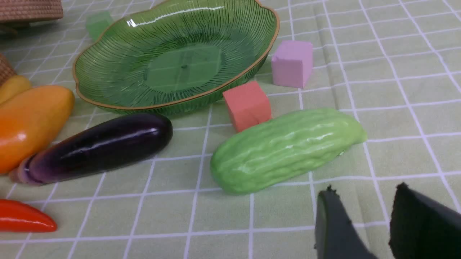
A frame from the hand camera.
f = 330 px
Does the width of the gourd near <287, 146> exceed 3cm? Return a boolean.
true
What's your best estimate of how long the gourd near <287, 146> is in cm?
11.8
